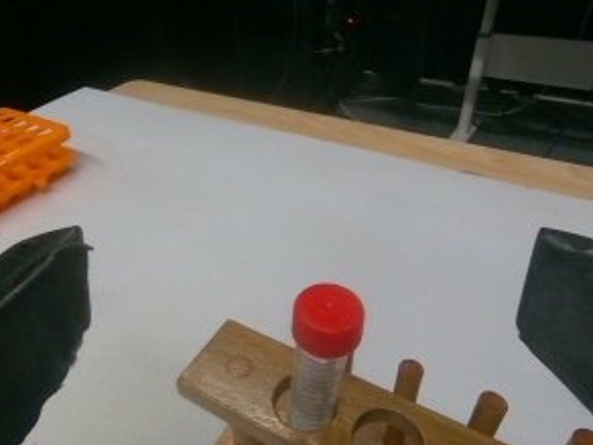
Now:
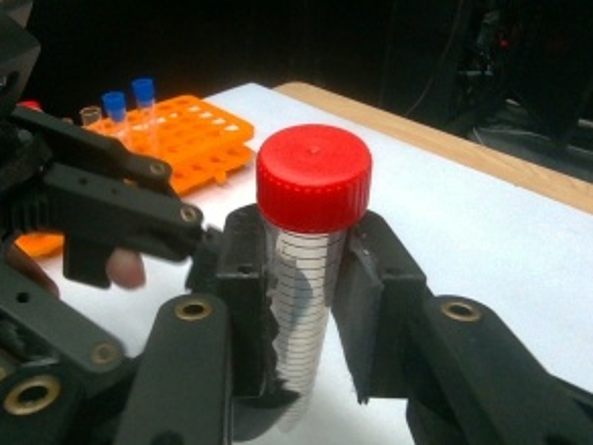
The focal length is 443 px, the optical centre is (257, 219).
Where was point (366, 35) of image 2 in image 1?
[219, 28]
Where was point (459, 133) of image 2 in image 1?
[326, 107]
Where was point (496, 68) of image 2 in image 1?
[347, 43]
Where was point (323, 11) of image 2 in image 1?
[173, 9]
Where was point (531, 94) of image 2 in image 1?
[380, 63]
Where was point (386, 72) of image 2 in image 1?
[245, 60]
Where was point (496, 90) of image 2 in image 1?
[351, 63]
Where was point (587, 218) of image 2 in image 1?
[380, 157]
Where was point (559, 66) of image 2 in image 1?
[396, 34]
